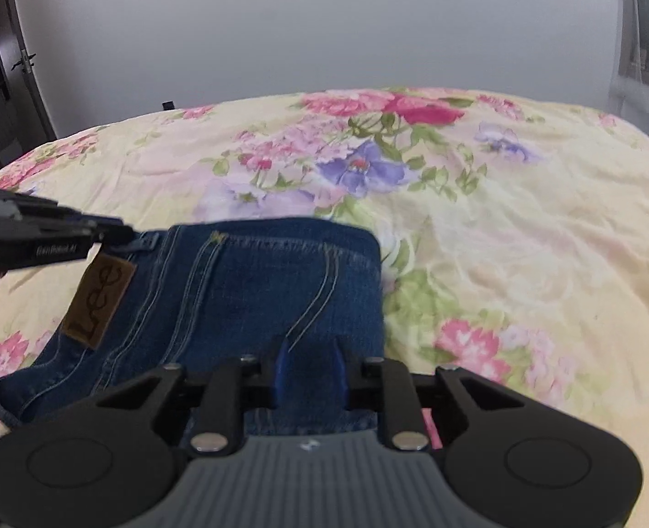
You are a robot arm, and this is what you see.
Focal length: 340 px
From the lens, the point at column 388, row 21 is about 127.2 cm away.
Checking the point at column 24, row 164 against the point at column 500, row 25, the farther from the camera turns out to be the point at column 500, row 25.
Along the camera's viewing axis, the point at column 87, row 56 is 154.2 cm out.
The point at column 146, row 73 lies at roughly 163.8 cm from the camera.
The estimated depth of the point at column 340, row 154 from the camera is 40.5 cm.
